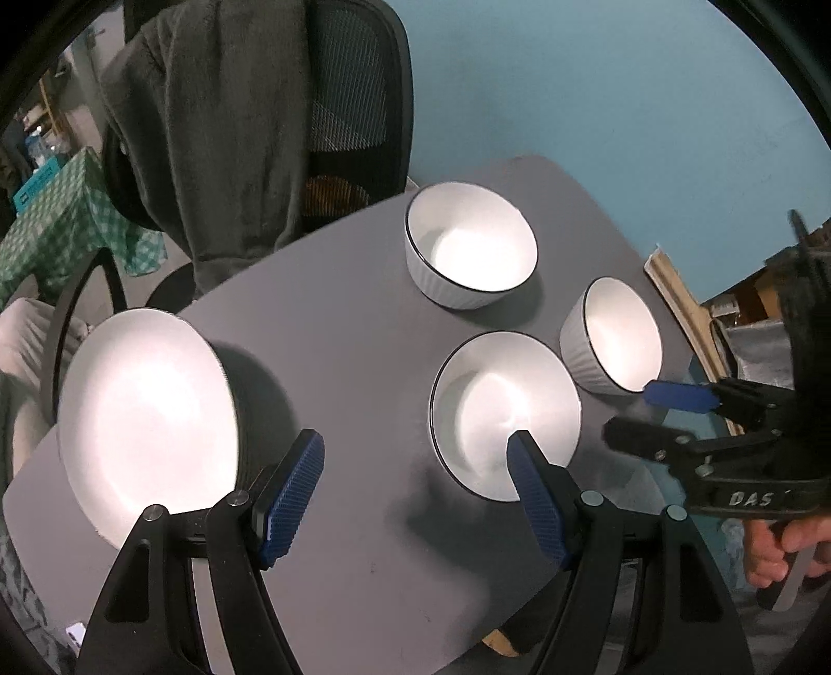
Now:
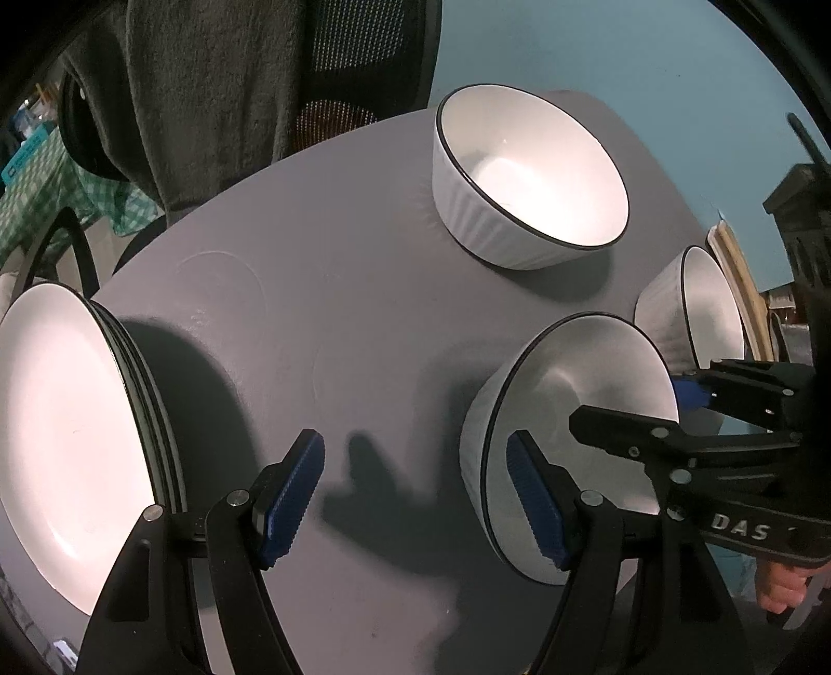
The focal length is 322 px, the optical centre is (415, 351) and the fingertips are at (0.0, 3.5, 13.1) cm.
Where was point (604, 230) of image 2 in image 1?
[520, 275]
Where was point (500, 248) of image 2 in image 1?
[448, 297]
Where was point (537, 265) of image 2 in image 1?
[475, 305]
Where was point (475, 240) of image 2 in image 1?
[433, 292]
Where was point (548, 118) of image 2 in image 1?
[487, 199]
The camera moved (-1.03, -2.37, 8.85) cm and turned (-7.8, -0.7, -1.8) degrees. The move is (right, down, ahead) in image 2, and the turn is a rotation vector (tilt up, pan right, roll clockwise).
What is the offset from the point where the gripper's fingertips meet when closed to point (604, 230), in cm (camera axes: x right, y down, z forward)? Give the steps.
In image 1: (520, 275)
Lens distortion: too large to triangulate
Estimated depth ≈ 13.4 cm
Right of the camera ≈ 9.5 cm
Down from the camera ≈ -6.1 cm
From the fingertips = (right, down, depth) - fingertips = (9.5, -6.1, 13.4) - (0.0, 3.5, 13.1) = (9.5, -9.6, 0.3) cm
Between the fingers? no
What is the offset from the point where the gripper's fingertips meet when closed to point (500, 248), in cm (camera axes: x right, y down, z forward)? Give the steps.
In image 1: (448, 297)
Lens distortion: too large to triangulate
Estimated depth ≈ 14.1 cm
Right of the camera ≈ 4.0 cm
Down from the camera ≈ -4.8 cm
From the fingertips = (right, down, depth) - fingertips = (4.0, -4.8, 14.1) - (0.0, 3.5, 13.1) = (4.0, -8.3, 1.0) cm
Between the fingers? no
